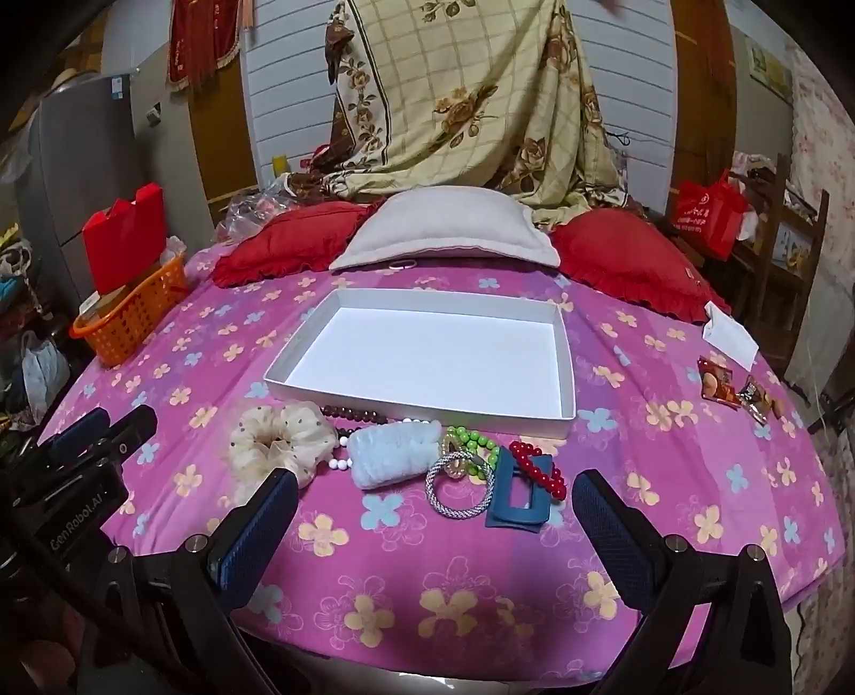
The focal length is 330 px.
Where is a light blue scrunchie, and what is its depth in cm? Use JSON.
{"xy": [393, 452], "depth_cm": 26.0}
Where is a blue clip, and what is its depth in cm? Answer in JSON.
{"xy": [503, 515], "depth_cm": 22.9}
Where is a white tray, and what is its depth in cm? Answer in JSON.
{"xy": [488, 363], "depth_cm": 38.9}
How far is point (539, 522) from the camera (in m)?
0.224
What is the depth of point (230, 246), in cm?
82.6
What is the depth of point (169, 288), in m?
0.531
